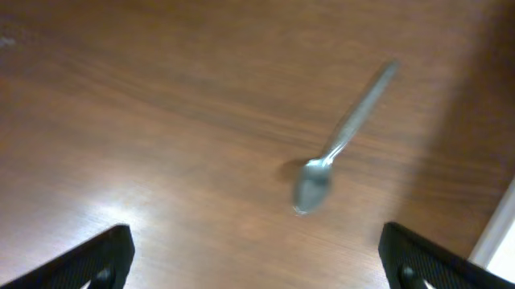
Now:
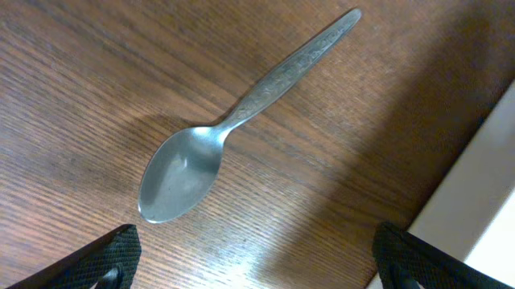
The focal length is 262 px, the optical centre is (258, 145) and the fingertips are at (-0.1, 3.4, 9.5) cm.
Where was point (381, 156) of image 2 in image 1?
[449, 148]
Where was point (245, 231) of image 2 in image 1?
[358, 214]
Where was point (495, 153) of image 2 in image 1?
out of view
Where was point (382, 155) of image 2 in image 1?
[451, 146]
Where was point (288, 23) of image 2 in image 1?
[347, 88]
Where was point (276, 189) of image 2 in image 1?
[371, 186]
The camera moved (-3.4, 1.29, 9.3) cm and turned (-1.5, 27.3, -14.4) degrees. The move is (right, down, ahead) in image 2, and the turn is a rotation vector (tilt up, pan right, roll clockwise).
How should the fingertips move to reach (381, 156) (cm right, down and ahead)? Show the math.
Same point in image 1: (449, 148)
Lens distortion: small
Corrected for the turn = (449, 148) rotated by (1.5, -27.3, 14.4) degrees = (295, 166)
Disparity in x = 295 - 381 = -86 px
Pixels from centre = 295 - 258 = 37 px
Depth = (focal length · move right - pixels from centre · move ahead) / disparity = (262 · (-3.4) - 37 · 9.3) / (-86) = (-890.8 - 344.1) / (-86) = -1234.9 / (-86) = 14.4 cm
Right of the camera = (x - centre x) · depth / focal length = (381 - 258) · 14.4 / 262 = 6.8 cm
Down from the camera = (y - centre y) · depth / focal length = (156 - 145) · 14.4 / 262 = 0.6 cm
Offset = (right, down, depth) - fingertips = (6.8, 0.6, 14.4) - (-0.1, 3.4, 9.5) = (6.9, -2.8, 4.9) cm
Between the fingers? no
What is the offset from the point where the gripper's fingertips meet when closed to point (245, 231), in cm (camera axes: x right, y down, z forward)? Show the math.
Same point in image 1: (358, 214)
Lens distortion: small
Corrected for the turn = (358, 214) rotated by (1.5, -27.3, 14.4) degrees = (211, 210)
Disparity in x = 211 - 245 = -34 px
Pixels from centre = 211 - 258 = -47 px
Depth = (focal length · move right - pixels from centre · move ahead) / disparity = (262 · (-3.4) - (-47) · 9.3) / (-34) = (-890.8 - (-437.1)) / (-34) = -453.7 / (-34) = 13.3 cm
Right of the camera = (x - centre x) · depth / focal length = (245 - 258) · 13.3 / 262 = -0.7 cm
Down from the camera = (y - centre y) · depth / focal length = (231 - 145) · 13.3 / 262 = 4.4 cm
Offset = (right, down, depth) - fingertips = (-0.7, 4.4, 13.3) - (-0.1, 3.4, 9.5) = (-0.6, 1.0, 3.8) cm
Between the fingers? no
